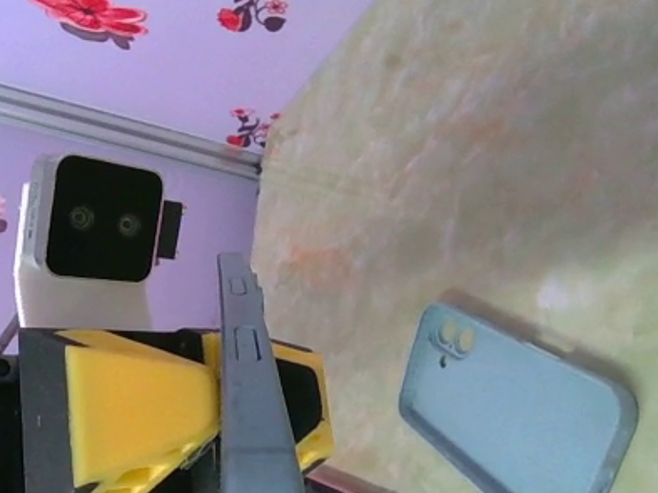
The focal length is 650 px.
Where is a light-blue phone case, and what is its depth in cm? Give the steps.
Location: (518, 433)
Opposite edges: (480, 488), (541, 343)
Apparent span = sqrt((541 - 480)**2 + (488 - 343)**2) = 157 px
Physical span ~ 7.8 cm
Distance = focal length * physical span / apparent span = 650 * 7.8 / 157 = 32.3 cm
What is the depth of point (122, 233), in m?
0.229
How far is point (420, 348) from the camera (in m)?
0.390
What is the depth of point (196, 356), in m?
0.216
